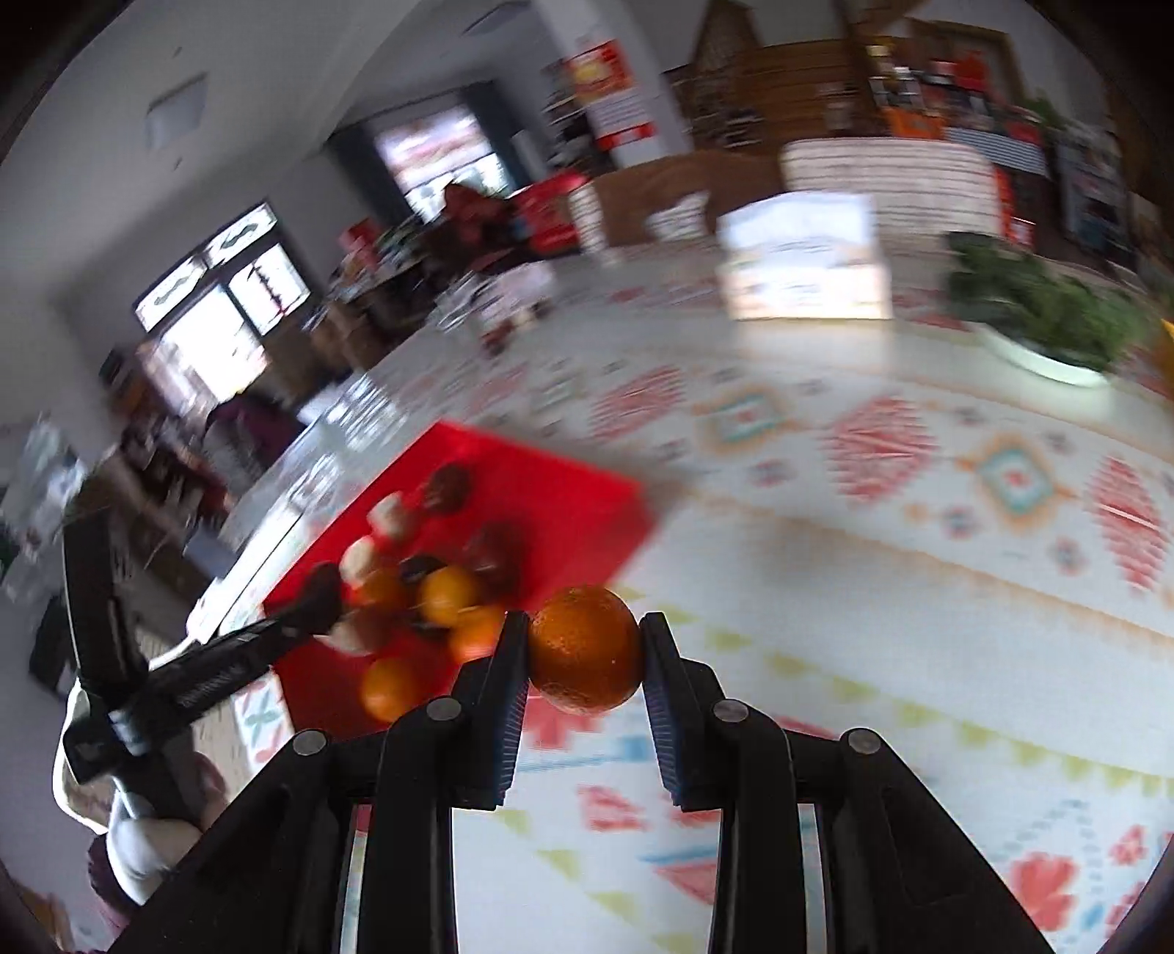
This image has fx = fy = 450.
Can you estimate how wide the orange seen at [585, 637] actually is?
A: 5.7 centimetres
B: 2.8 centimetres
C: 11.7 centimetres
B
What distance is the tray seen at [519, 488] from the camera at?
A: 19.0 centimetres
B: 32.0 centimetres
B
